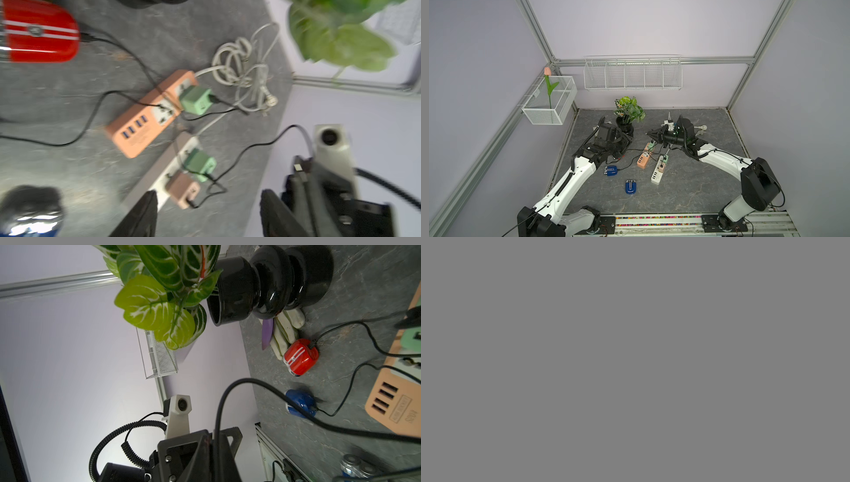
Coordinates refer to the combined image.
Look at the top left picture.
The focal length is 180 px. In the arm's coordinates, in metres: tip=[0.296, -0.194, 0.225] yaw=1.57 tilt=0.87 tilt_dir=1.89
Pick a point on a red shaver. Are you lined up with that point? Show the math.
Red shaver: pixel (39, 30)
Going straight down, the gripper lands at: (87, 116)
Offset right in the picture ≈ -0.035 m
Offset up in the picture ≈ 0.094 m
Picture right, in the arm's axes = (cos(yaw), sin(yaw)) = (cos(1.57), sin(1.57)) = (0.001, 1.000)
Picture up, in the arm's axes = (-sin(yaw), cos(yaw)) = (-1.000, 0.001)
Move = offset right × picture right + offset up × picture up = -0.035 × (0.001, 1.000) + 0.094 × (-1.000, 0.001) = (-0.094, -0.035) m
Target = tip + move = (0.296, -0.194) + (-0.094, -0.035) = (0.202, -0.229) m
Distance to move = √((-0.094)² + (-0.035)²) = 0.100 m
Lined up (within 0.02 m)? 0.100 ≥ 0.02, so no
